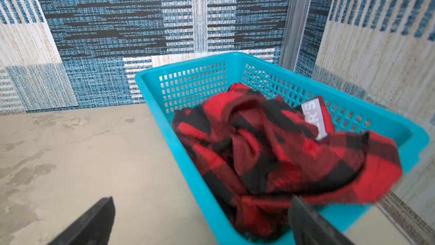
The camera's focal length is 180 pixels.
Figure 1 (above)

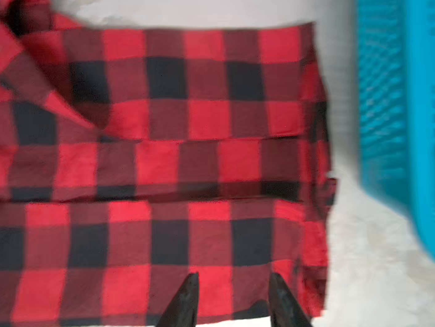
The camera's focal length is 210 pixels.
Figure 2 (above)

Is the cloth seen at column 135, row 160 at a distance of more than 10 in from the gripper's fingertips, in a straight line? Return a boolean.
false
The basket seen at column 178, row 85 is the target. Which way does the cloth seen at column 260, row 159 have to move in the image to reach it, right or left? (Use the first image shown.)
left
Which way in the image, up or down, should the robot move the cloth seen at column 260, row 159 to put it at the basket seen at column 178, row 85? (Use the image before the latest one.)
up
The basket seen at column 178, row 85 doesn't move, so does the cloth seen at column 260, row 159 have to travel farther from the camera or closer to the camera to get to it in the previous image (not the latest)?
farther
